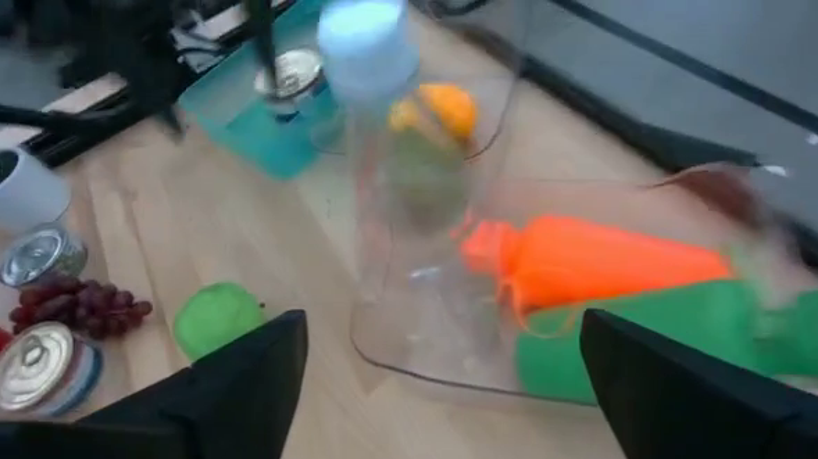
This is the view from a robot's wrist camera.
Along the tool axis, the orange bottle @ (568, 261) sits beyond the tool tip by 21.1 cm.
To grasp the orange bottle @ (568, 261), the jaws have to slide right.
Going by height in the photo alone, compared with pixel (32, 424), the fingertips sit higher.
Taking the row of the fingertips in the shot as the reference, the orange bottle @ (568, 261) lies above it.
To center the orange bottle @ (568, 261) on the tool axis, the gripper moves 11.5 cm right and 6.9 cm down.
